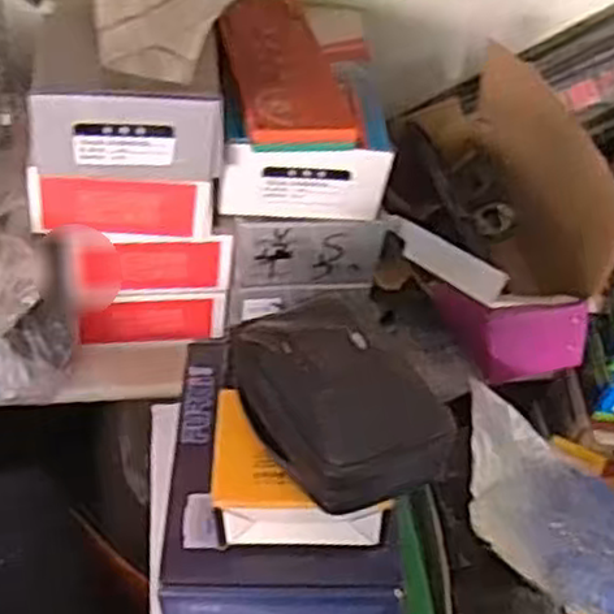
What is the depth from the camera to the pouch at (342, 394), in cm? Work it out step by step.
Edge pixels: (272, 313), (412, 493)
Physical size parallel to the image plane ≈ 13.1 cm
Size in pixels = √((412 − 272)² + (493 − 313)²) = 228 px
Focal length ≈ 910 px
Distance = focal length × physical size / size in pixels = 910 × 13.1 / 228 = 52.3 cm
